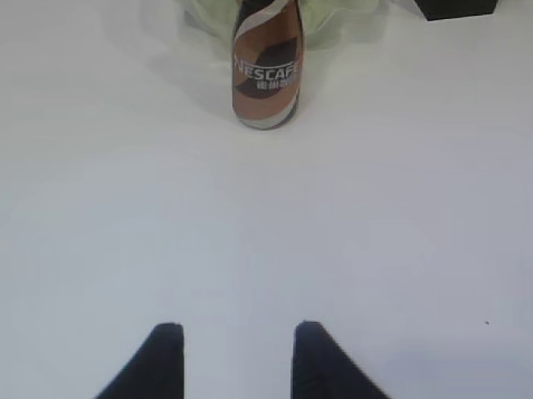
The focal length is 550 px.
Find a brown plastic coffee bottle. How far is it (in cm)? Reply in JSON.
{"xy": [267, 46], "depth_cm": 40.7}
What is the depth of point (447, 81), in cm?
50.8
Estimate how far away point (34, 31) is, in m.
0.564
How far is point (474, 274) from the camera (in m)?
0.382
